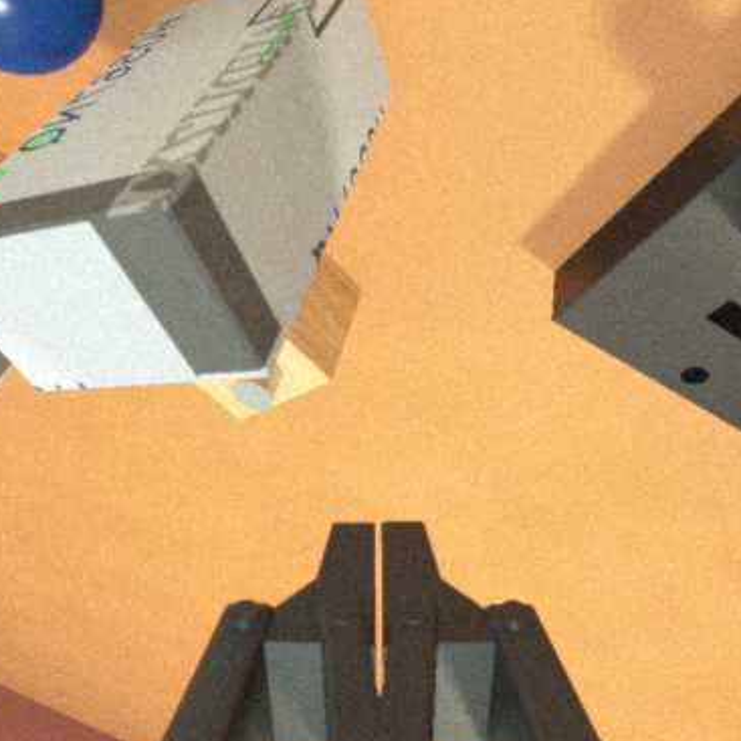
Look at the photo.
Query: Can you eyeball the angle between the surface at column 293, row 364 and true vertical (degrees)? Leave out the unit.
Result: 88
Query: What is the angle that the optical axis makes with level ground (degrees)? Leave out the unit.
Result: 41
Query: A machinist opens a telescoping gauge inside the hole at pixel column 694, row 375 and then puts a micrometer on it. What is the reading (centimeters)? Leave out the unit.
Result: 0.8
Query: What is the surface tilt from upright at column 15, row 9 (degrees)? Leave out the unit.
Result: 56
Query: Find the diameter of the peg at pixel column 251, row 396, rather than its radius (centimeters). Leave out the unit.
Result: 1.3
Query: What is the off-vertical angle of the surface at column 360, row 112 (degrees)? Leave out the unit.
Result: 0
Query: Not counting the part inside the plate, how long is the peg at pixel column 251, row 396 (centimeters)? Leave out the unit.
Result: 1.1
